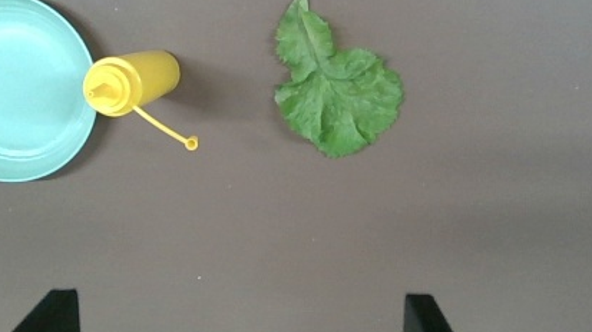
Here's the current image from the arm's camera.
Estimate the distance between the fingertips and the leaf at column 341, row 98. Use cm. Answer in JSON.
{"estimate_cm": 41.4}

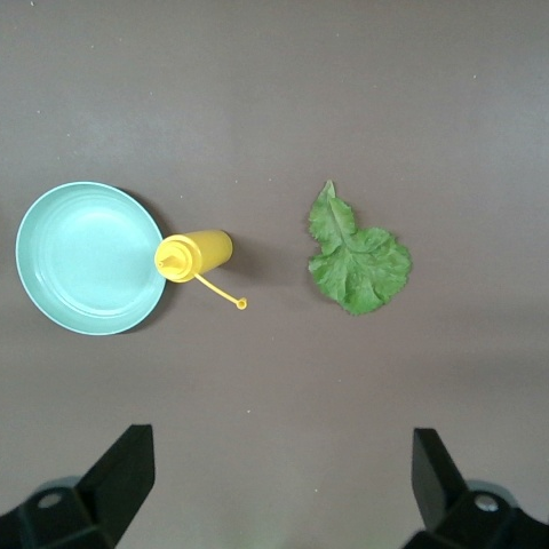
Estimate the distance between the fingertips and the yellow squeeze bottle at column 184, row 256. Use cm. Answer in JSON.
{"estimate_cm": 29.8}

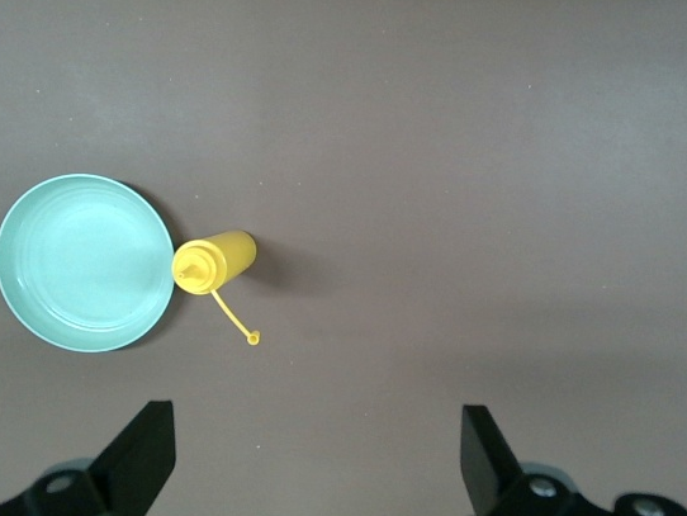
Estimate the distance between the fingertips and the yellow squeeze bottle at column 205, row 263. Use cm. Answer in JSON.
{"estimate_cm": 27.6}

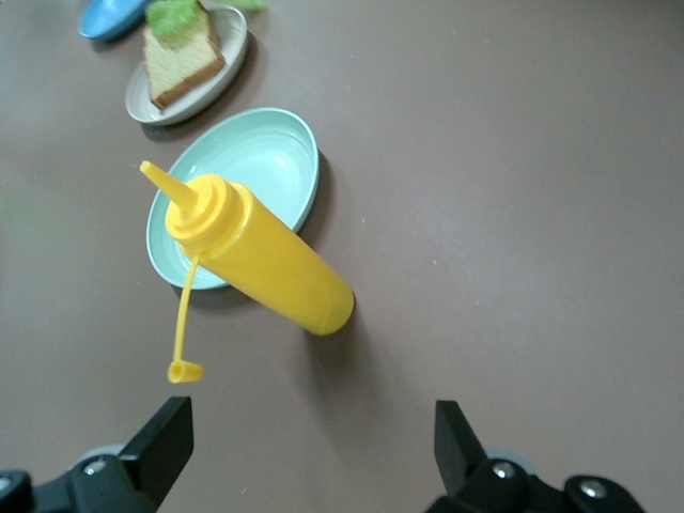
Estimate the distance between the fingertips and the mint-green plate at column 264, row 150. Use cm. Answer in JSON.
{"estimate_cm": 31.9}

